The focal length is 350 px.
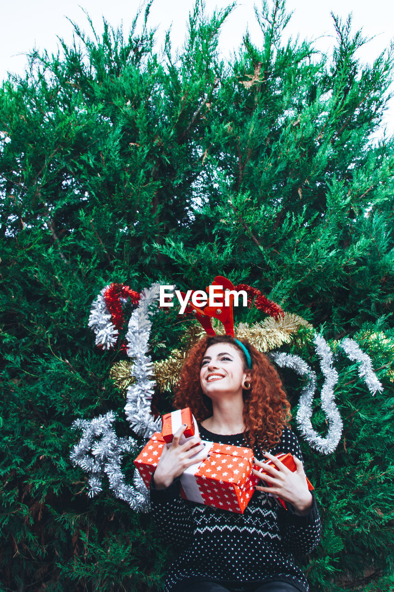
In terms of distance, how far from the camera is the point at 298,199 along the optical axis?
91.5 inches

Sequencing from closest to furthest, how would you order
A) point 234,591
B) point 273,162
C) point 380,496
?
point 234,591, point 380,496, point 273,162

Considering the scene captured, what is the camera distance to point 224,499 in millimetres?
1361

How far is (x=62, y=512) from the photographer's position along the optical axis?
6.37 feet

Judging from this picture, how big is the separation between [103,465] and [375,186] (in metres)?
2.32

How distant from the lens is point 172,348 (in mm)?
2061

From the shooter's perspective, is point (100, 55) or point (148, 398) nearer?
point (148, 398)

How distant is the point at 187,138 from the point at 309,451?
209cm

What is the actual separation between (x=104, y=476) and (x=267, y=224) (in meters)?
1.66

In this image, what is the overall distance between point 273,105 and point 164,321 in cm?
166

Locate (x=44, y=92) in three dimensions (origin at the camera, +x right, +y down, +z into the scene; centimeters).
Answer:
(-98, -130, 225)

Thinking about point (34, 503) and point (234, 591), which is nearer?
point (234, 591)

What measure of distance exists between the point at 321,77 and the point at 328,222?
46.7 inches

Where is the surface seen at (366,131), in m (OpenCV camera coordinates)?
(1.20, -1.17, 2.49)

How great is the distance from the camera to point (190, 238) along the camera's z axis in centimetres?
239

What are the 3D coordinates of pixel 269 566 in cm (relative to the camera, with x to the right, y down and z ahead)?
(30, 109, 142)

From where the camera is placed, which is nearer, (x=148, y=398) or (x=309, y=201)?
(x=148, y=398)

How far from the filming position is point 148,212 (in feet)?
7.06

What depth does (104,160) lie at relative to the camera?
2.13 metres

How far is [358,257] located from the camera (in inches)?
84.4

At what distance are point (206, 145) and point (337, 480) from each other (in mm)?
2118

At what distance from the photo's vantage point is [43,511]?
1.98 m

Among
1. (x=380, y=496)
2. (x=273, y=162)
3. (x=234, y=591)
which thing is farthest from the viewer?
(x=273, y=162)
